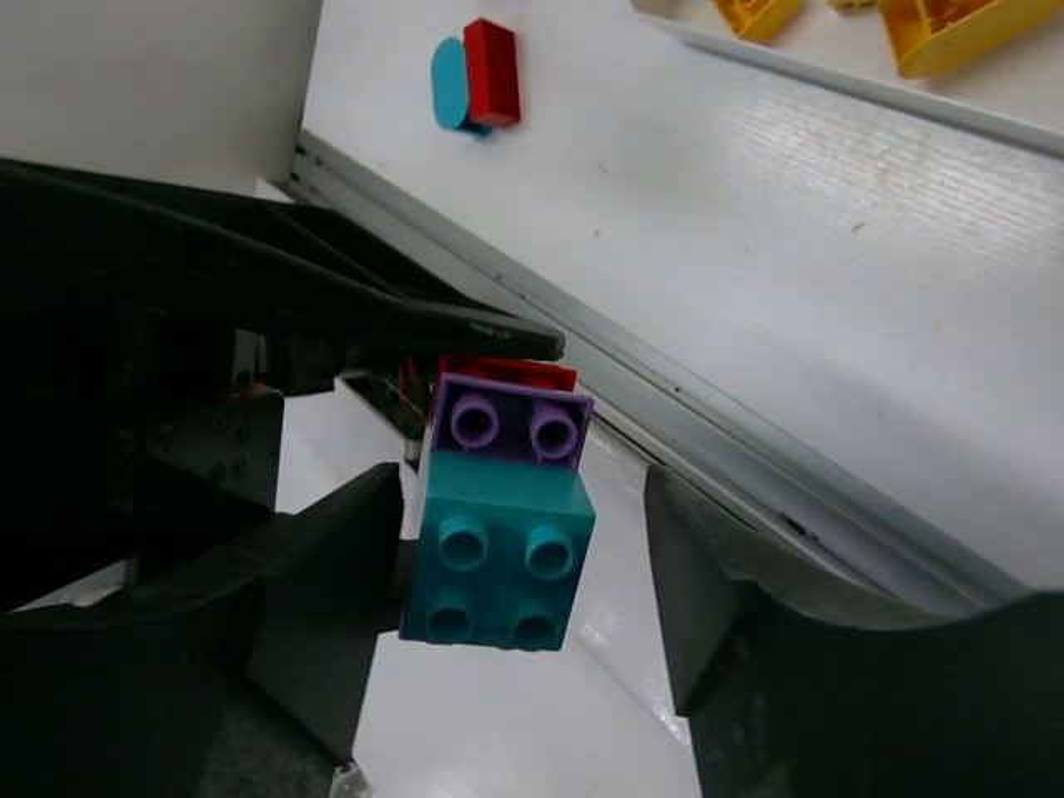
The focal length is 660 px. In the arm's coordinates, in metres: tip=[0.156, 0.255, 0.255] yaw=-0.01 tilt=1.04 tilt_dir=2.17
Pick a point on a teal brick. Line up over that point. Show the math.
Teal brick: at (501, 557)
Where the gripper would land: (873, 404)
Error right in the picture ≈ 0.020 m (as if seen from straight overhead; perspective puts the point's pixel left of the landing spot)
Error up in the picture ≈ -0.008 m
Picture right, in the arm's axes = (cos(yaw), sin(yaw)) = (cos(-0.01), sin(-0.01)) = (1.000, -0.010)
Picture up, in the arm's axes = (-sin(yaw), cos(yaw)) = (0.010, 1.000)
Move = error right · picture right + error up · picture up = 0.020 · (1.000, -0.010) + (-0.008) · (0.010, 1.000) = (0.020, -0.008) m
New position = tip + move = (0.156, 0.255) + (0.020, -0.008) = (0.176, 0.247) m
Length of the move = √(0.020² + (-0.008)²) = 0.022 m
Lined up before moving (within 0.02 m)? 0.022 ≥ 0.02, so no
